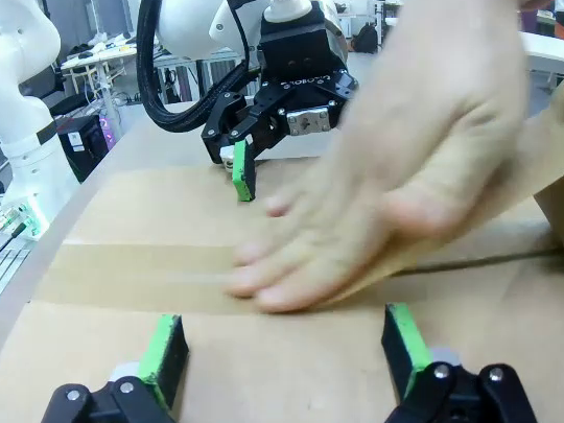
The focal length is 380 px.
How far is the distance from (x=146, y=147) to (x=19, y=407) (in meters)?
0.52

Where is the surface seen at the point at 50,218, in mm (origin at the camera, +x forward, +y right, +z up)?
(606, -425, -14)

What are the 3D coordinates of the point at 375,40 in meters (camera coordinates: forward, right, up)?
(4.145, 1.141, 2.056)

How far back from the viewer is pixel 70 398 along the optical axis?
8.2cm

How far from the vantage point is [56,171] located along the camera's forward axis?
599 mm

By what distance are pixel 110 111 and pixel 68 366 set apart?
2148 millimetres

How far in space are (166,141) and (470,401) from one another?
0.59 metres

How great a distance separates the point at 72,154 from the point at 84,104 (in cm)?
95.3

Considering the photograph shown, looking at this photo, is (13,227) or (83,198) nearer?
(83,198)

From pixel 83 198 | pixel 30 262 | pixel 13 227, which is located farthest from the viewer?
pixel 13 227

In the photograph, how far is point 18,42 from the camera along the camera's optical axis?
47.3 cm

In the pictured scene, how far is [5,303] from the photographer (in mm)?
312

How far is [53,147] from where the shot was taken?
0.58 m

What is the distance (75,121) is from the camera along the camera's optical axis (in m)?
1.80

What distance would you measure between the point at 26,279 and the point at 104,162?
0.850ft

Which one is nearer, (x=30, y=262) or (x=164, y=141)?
(x=30, y=262)

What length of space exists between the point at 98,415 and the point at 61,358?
0.07m

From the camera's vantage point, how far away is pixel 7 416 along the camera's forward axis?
0.11 meters

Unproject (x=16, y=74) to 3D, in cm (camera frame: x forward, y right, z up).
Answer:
(47.3, -42.6, 22.1)

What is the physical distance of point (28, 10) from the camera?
0.48m

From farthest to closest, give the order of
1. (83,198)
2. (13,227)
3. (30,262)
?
(13,227), (83,198), (30,262)

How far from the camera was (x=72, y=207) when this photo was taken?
0.45 m
